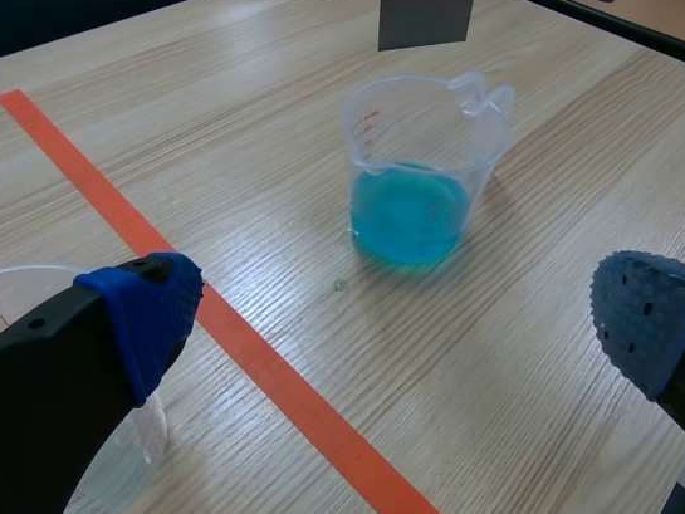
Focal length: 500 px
Q1. What's the distance to the point at <372, 146> from the camera position? Tell me briefly.
A1. Roughly 32.7 centimetres.

Q2. What is the true 3D distance from the point at <38, 509> to the point at <367, 236>? Tell me briefly.
A2. Around 24.6 centimetres.

Q3. Say which is more distant from the camera: the point at <38, 509> or the point at <624, 219>. Tell me briefly.
A3. Looks like the point at <624, 219>.

